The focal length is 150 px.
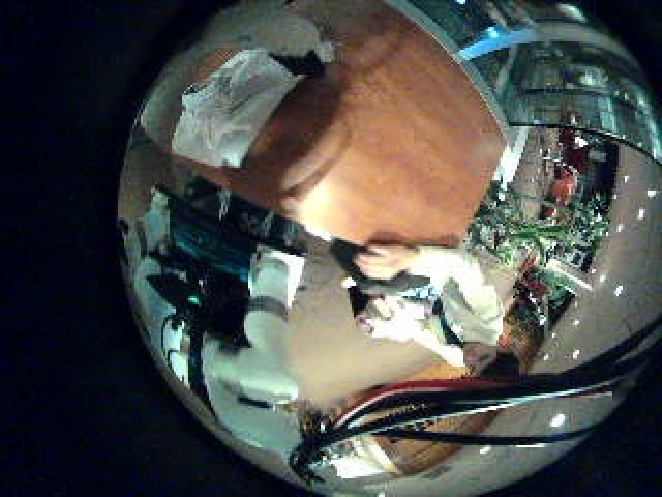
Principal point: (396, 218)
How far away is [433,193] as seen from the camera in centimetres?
44.0

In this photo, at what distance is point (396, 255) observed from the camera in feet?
1.271

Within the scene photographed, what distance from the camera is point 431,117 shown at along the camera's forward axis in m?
0.357

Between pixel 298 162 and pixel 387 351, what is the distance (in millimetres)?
2901

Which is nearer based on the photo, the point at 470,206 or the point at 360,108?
the point at 360,108

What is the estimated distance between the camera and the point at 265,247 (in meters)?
0.317

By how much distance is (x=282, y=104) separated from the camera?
20.7 centimetres

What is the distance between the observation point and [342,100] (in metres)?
0.259

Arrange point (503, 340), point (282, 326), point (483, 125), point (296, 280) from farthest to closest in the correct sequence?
1. point (503, 340)
2. point (483, 125)
3. point (296, 280)
4. point (282, 326)

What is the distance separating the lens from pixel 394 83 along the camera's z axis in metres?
0.289

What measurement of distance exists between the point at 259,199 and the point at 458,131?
53.7 centimetres

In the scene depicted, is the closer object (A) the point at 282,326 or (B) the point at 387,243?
(A) the point at 282,326

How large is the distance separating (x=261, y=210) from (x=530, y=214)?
4465 millimetres

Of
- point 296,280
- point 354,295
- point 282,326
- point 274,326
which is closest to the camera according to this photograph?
point 274,326

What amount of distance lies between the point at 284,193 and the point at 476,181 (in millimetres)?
576

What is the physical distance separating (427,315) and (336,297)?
92.3 cm

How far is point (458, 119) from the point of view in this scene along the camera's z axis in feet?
1.300

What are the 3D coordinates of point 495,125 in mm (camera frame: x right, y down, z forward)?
(379, -360, 477)

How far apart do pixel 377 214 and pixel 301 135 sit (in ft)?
0.798

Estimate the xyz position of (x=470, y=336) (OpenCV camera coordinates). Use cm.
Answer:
(33.8, 54.1, 56.2)

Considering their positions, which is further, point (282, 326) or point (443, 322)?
point (443, 322)

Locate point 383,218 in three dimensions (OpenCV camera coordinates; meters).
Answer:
(-0.034, -0.001, 0.392)

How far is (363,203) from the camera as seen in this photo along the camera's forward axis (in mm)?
355
